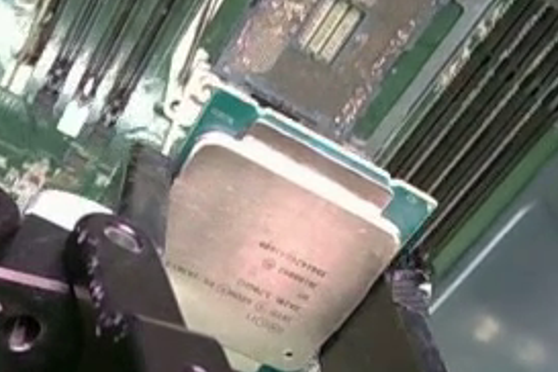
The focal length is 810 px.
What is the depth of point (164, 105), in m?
0.27
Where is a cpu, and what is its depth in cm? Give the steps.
Pixel: (283, 246)
Opposite edges: (169, 190), (361, 300)
Size in pixels = sqrt((361 - 169)**2 + (300 - 190)**2) = 221 px
Real size ~ 4.2 cm
Depth = focal length * real size / size in pixels = 810 * 4.2 / 221 = 15.4 cm
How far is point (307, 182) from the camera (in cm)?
13.9
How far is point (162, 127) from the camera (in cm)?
27.3
